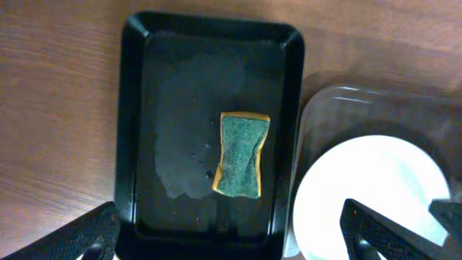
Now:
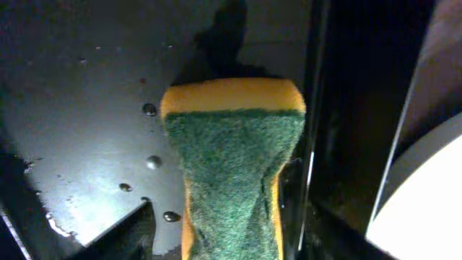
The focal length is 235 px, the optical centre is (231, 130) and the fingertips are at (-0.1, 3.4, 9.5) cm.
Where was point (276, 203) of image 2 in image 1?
[259, 162]
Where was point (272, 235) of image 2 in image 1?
[255, 174]
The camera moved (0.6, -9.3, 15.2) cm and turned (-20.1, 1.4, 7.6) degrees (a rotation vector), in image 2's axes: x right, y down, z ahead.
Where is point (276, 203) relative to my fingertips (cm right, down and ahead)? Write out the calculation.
Match in image 1: (259, 162)
Lens distortion: small
Corrected for the turn = (259, 162) rotated by (20.1, -1.4, -7.6) degrees = (252, 75)
Shift in y = 75 - 203 = -128 px
Pixels from centre = 75 - 130 = -55 px
Depth = (focal length * move down - pixels from centre * move ahead) / shift = (235 * (-9.3) - (-55) * 15.2) / (-128) = (-2185.5 - (-836)) / (-128) = -1349.5 / (-128) = 10.5 cm
Right of the camera = (x - centre x) * depth / focal length = (276 - 231) * 10.5 / 235 = 2.0 cm
Down from the camera = (y - centre y) * depth / focal length = (203 - 130) * 10.5 / 235 = 3.3 cm
From the fingertips = (right, down, depth) - fingertips = (2.0, 3.3, 10.5) - (-0.1, 3.4, 9.5) = (2.1, -0.1, 1.0) cm
Between the fingers? maybe
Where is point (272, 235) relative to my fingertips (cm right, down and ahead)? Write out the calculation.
Match in image 1: (255, 174)
Lens distortion: small
Corrected for the turn = (255, 174) rotated by (20.1, -1.4, -7.6) degrees = (249, 88)
Shift in y = 88 - 235 = -147 px
Pixels from centre = 88 - 130 = -42 px
Depth = (focal length * move down - pixels from centre * move ahead) / shift = (235 * (-9.3) - (-42) * 15.2) / (-147) = (-2185.5 - (-638.4)) / (-147) = -1547.1 / (-147) = 10.5 cm
Right of the camera = (x - centre x) * depth / focal length = (272 - 231) * 10.5 / 235 = 1.8 cm
Down from the camera = (y - centre y) * depth / focal length = (235 - 130) * 10.5 / 235 = 4.7 cm
From the fingertips = (right, down, depth) - fingertips = (1.8, 4.7, 10.5) - (-0.1, 3.4, 9.5) = (1.9, 1.3, 1.0) cm
Between the fingers? maybe
